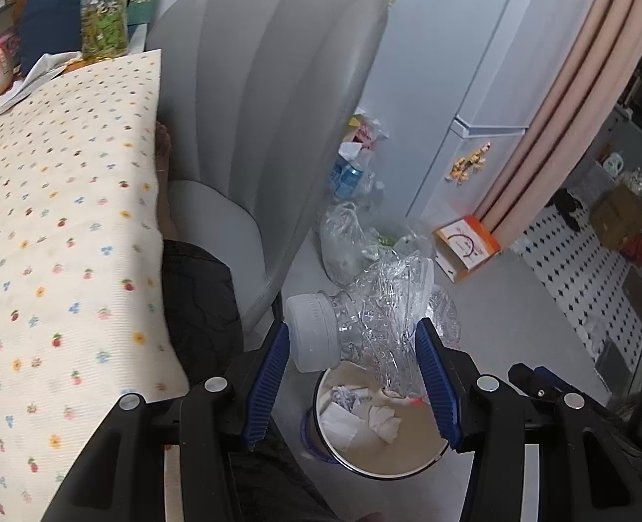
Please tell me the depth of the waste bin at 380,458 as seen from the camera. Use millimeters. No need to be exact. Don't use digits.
five hundred forty-nine millimetres
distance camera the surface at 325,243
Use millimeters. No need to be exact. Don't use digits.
nine hundred sixty-eight millimetres
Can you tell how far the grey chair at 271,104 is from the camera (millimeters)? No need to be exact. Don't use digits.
four hundred thirty millimetres
